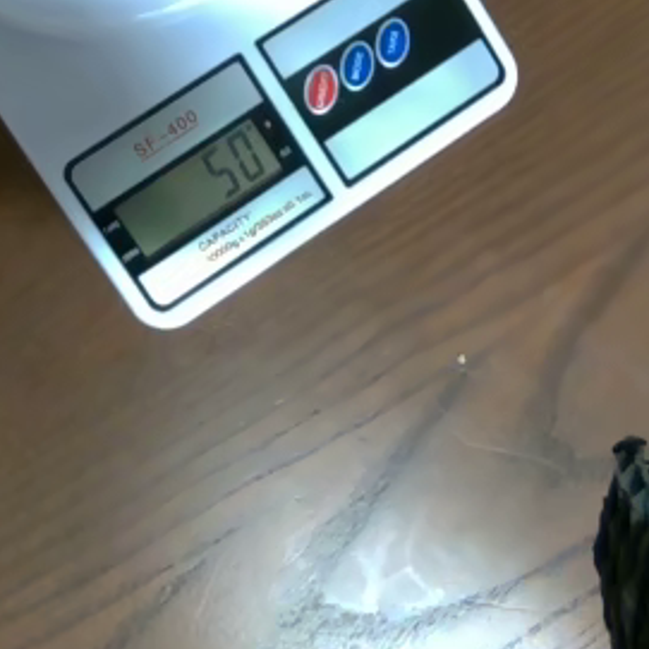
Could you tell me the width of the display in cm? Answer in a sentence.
The display has a width of 1.9 cm.
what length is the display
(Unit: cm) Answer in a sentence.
The maximum extent of the display is roughly 5.2 cm.
